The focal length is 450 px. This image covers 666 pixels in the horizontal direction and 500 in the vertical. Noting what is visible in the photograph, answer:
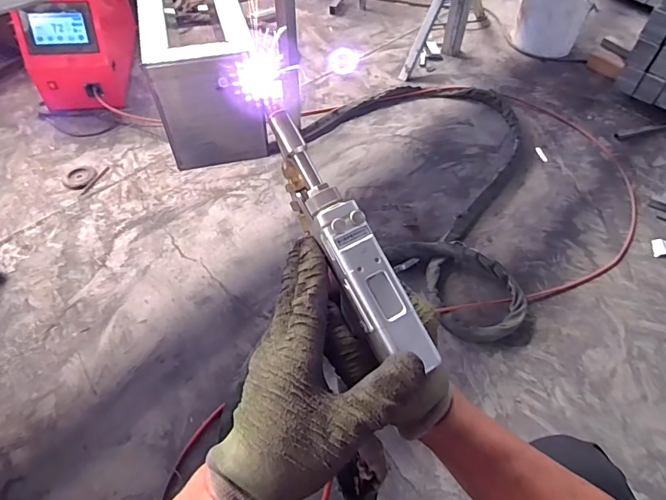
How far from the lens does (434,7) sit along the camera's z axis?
1.76 m

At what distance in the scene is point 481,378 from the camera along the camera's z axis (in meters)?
1.05

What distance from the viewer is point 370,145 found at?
5.100 feet

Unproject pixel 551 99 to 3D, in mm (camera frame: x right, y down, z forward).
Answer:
(890, -614, 1796)

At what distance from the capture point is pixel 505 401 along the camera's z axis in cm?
102.2

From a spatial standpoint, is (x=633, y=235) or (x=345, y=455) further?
(x=633, y=235)

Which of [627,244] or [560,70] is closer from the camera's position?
[627,244]

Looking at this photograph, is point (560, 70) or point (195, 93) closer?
point (195, 93)

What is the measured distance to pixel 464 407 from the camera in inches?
15.21

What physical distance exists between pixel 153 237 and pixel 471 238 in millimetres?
917

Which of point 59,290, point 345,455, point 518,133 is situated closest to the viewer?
point 345,455

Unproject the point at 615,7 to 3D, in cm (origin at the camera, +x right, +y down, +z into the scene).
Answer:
(135.6, -116.0, 210.2)

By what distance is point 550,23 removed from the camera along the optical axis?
6.067 feet

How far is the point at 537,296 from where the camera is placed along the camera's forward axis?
1.20 meters

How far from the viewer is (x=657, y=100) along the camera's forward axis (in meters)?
1.64

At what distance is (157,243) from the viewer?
127.8cm

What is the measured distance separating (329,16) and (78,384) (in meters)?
1.83

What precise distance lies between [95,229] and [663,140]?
199.5cm

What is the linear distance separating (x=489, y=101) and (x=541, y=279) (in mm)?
819

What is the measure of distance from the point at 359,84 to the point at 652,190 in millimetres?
1107

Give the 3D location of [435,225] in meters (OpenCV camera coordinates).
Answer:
(0.308, -0.073, 1.340)

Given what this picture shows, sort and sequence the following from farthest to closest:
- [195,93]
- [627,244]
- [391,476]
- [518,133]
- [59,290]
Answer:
[518,133] > [627,244] > [59,290] > [391,476] > [195,93]

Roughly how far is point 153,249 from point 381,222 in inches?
25.77
